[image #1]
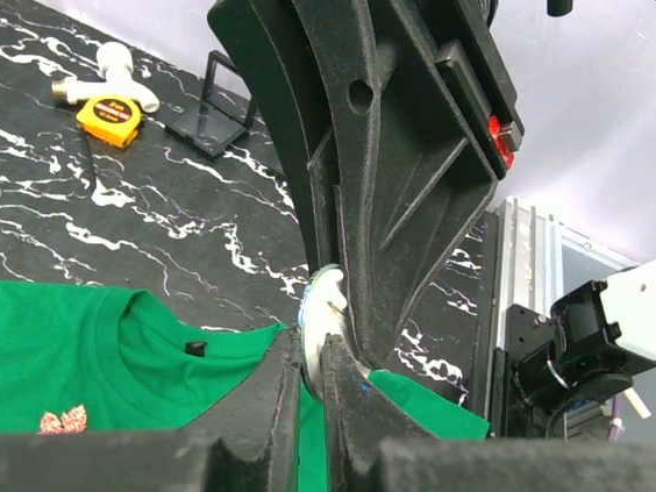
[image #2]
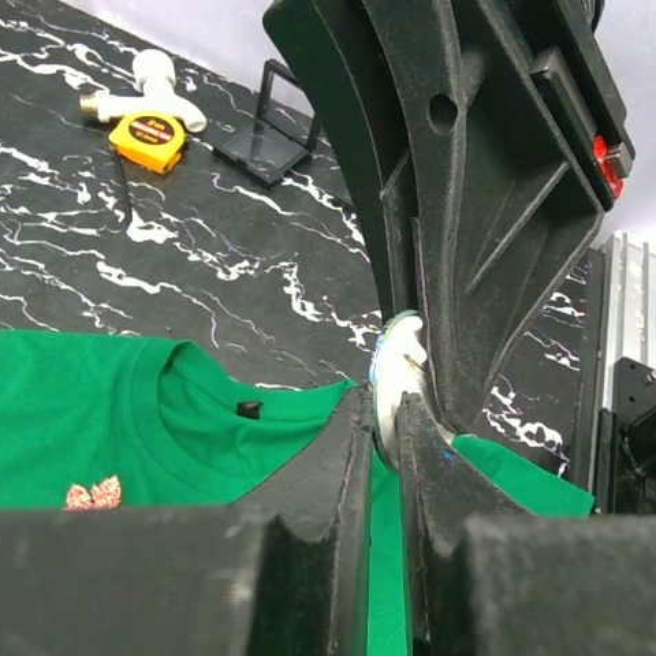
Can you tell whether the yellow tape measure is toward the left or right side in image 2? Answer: left
